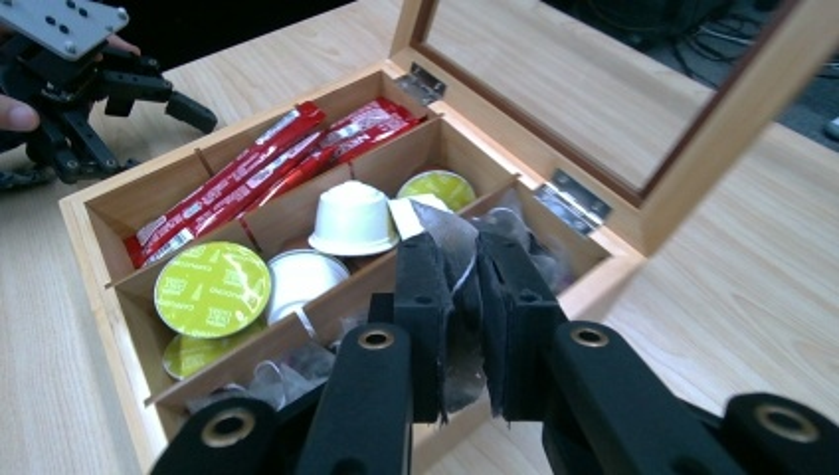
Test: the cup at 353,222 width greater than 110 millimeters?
nope

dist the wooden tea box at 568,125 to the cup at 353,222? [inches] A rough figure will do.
5 inches

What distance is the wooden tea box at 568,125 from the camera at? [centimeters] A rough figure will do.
24 centimeters

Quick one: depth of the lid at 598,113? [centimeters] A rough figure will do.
23 centimeters

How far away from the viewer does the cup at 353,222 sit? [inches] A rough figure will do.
9 inches

